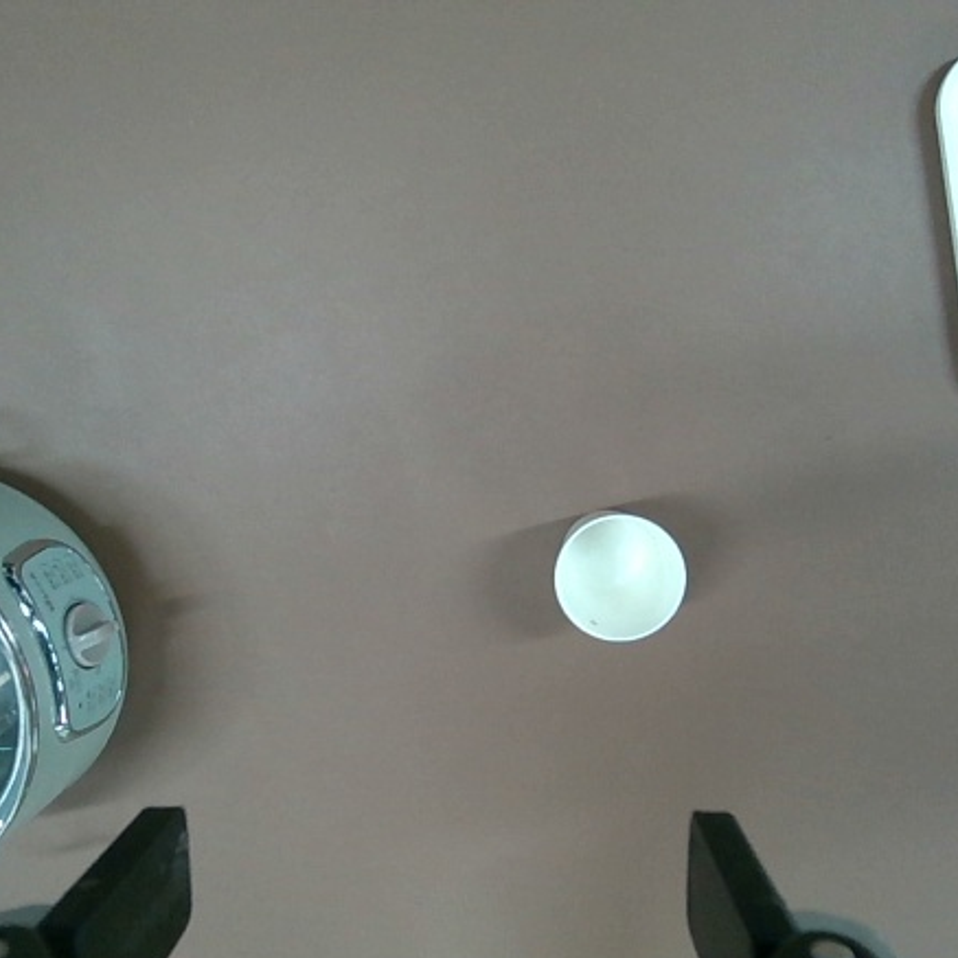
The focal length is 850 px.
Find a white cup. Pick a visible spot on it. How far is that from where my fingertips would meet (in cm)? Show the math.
Where the fingertips would meet: at (438, 857), depth ≈ 16.4 cm
White cup: at (619, 575), depth ≈ 55.8 cm
Forward = object depth − fingertip depth = 55.8 − 16.4 = 39.4 cm
Right of the fingertips ≈ 9.4 cm
Down from the fingertips ≈ -3.6 cm
Straight-line distance = √(forward² + right² + down²) = √(39.4² + 9.4² + (-3.6)²) = 40.7 cm
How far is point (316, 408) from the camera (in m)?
0.571
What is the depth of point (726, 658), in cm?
59.8
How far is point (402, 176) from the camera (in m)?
0.543
